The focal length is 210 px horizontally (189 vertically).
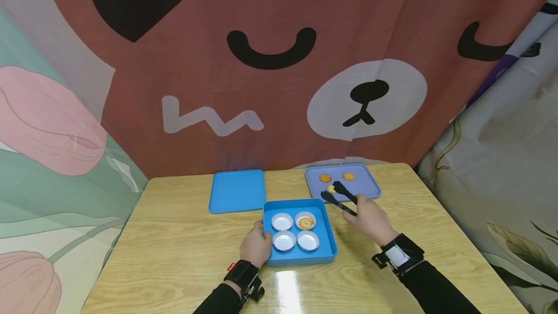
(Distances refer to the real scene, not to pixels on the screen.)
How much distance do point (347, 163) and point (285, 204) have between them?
328 mm

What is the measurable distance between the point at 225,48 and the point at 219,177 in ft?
1.553

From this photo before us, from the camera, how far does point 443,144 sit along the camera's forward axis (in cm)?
69.8

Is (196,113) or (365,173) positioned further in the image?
(365,173)

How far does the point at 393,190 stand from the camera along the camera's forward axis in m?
0.723

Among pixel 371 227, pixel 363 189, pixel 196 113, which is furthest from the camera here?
pixel 363 189

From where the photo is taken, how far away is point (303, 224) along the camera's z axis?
23.96 inches

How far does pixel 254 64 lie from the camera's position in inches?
18.04

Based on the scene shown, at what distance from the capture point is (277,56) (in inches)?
17.76

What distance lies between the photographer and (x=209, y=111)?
22.17 inches

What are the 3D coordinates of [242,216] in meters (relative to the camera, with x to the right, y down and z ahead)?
(-0.109, 0.207, 0.650)

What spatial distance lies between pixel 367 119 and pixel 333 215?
34.6 cm

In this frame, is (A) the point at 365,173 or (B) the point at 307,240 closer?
(B) the point at 307,240

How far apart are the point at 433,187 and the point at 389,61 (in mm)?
518

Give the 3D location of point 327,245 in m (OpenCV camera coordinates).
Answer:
(0.138, 0.271, 0.567)

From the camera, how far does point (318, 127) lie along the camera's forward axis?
0.629 m

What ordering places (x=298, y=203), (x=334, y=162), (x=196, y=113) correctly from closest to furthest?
(x=196, y=113), (x=298, y=203), (x=334, y=162)

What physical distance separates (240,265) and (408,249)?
13.62 inches

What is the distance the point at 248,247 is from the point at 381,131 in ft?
1.835

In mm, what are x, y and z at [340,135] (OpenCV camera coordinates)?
(206, -79, 670)

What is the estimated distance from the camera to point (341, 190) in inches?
22.85

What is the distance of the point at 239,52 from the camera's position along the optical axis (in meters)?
0.442

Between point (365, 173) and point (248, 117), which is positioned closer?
point (248, 117)
